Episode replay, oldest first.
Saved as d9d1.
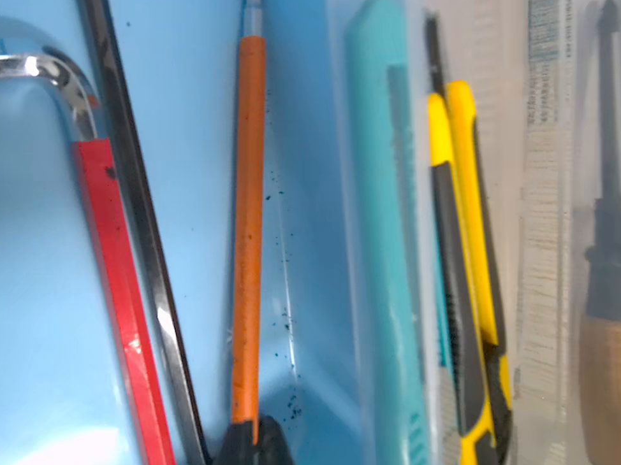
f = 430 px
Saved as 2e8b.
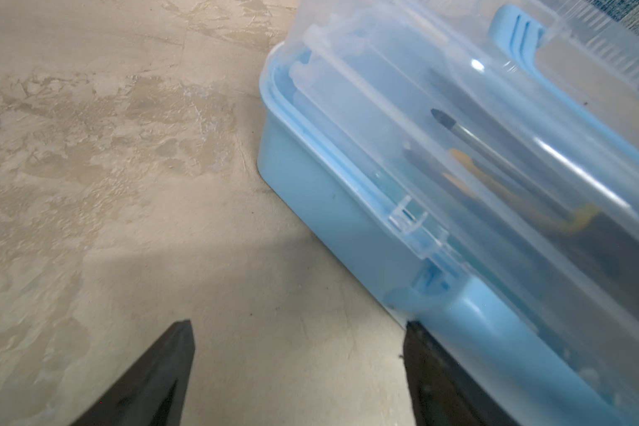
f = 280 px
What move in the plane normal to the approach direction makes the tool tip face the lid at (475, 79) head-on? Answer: Slide 56 mm right and 75 mm up.
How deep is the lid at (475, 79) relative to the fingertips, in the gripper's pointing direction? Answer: About 28 mm, forward only.
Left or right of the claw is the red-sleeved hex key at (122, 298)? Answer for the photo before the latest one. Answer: Should be left.
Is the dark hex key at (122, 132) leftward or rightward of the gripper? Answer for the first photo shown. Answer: Looks like left.
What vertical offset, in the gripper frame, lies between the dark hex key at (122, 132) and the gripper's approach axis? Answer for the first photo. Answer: 43 mm up relative to the gripper axis.
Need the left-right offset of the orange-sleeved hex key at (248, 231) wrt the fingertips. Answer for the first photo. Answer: 1 mm left, roughly.
